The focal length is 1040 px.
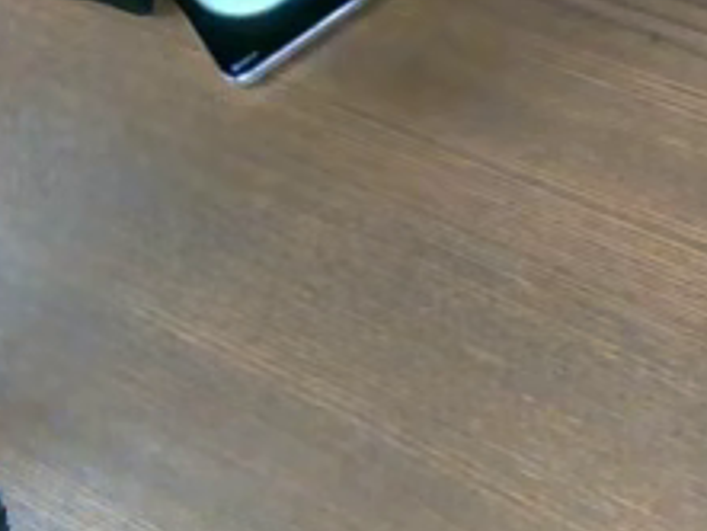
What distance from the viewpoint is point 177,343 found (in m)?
0.401

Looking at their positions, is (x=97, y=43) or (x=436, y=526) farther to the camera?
(x=97, y=43)

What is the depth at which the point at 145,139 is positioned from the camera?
1.405 feet

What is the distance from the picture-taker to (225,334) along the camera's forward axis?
39.6 cm

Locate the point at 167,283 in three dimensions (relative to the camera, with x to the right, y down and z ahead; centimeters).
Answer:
(-6.8, 0.6, 40.8)

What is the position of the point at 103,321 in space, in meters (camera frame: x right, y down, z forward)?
(-0.092, 0.020, 0.413)

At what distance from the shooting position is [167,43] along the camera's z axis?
0.437 meters

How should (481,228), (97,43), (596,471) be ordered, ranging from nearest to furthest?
(596,471), (481,228), (97,43)

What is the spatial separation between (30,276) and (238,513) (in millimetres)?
129

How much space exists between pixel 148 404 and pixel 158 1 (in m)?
0.168

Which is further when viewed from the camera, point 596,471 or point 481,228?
point 481,228

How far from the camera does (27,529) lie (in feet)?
1.313

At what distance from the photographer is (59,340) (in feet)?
1.367

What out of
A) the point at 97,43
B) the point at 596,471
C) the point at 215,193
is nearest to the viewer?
the point at 596,471

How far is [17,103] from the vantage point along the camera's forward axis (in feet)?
1.485

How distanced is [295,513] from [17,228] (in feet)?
0.538

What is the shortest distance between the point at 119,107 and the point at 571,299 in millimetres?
202

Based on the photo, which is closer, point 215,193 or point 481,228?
point 481,228

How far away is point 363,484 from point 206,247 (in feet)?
0.357

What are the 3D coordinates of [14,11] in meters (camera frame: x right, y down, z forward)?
(-0.145, -0.111, 0.467)

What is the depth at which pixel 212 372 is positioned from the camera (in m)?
0.393

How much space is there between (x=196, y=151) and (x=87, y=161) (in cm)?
4.7

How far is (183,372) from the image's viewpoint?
0.397 m
